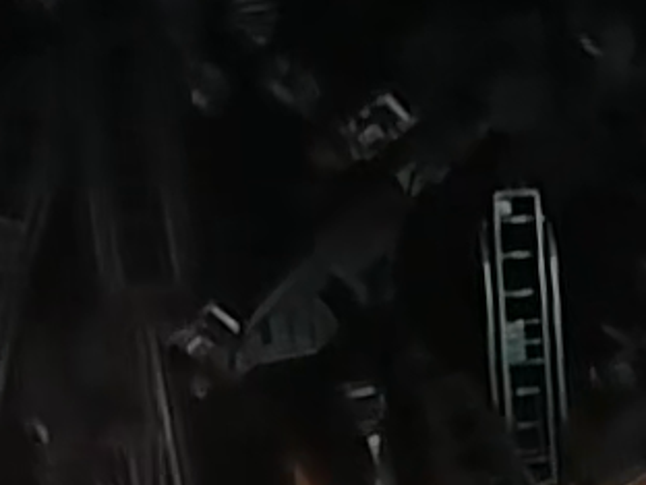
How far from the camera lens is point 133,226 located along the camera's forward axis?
0.851 ft

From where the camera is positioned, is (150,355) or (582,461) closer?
(150,355)

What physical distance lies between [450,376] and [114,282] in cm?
9.1

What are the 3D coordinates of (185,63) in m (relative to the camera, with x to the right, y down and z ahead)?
(-0.029, -0.038, 0.270)

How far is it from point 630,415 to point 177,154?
0.136m

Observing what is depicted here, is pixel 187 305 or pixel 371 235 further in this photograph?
pixel 371 235

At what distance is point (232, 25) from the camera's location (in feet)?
0.927

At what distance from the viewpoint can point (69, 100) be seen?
267mm

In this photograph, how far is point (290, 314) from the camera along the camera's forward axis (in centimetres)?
28.6

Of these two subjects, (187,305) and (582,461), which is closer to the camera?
(187,305)

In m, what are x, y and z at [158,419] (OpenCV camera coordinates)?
(-0.034, 0.037, 0.264)

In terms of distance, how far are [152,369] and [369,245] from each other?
0.066 m

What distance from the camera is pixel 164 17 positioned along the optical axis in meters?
0.267

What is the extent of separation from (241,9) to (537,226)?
0.305 feet

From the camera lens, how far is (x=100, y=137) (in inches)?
10.37

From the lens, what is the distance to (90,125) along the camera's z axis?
0.265 meters

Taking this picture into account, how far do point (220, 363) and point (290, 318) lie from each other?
0.074 feet

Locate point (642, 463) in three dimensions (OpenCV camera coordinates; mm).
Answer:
(81, 56, 319)

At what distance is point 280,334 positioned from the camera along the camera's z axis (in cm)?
28.3

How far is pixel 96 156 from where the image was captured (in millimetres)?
262
